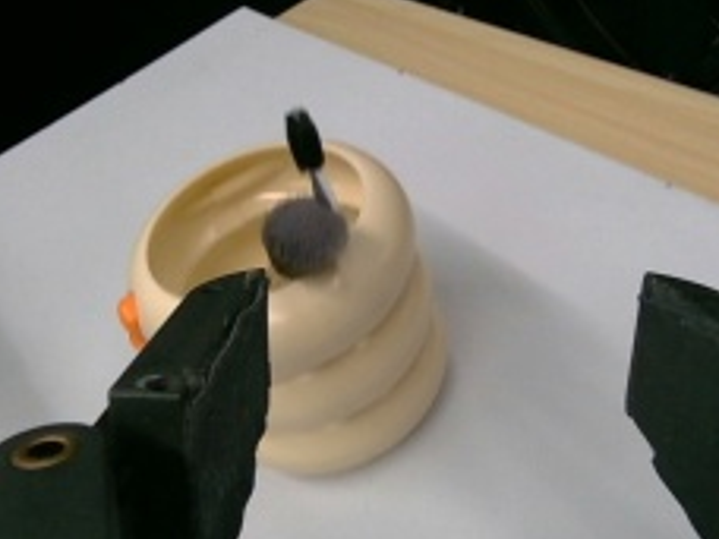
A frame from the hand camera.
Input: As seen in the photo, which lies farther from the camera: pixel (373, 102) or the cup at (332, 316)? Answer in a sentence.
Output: Pixel (373, 102) lies farther out.
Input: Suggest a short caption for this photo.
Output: Brushes in a ridged cream pot
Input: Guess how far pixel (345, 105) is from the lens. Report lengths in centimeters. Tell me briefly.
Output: 44.8 centimeters or so.
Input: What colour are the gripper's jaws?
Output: The jaws are a very dark colour, close to black.
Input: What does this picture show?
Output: A rounded, ridged cream pot holding a fluffy grey brush and a black-tipped item sits on a pale surface, with dark gripper jaws on either side.
